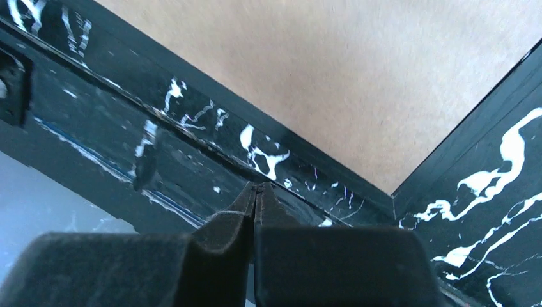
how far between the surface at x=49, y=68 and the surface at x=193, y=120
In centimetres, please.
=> Roughly 13.7 cm
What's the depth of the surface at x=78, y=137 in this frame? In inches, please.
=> Roughly 9.9 in
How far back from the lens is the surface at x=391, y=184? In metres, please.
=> Roughly 0.186 m
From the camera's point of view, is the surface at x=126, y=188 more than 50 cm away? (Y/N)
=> N
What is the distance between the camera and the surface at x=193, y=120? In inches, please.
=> Roughly 8.4 in
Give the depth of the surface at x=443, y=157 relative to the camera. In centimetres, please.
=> Roughly 17.4 cm
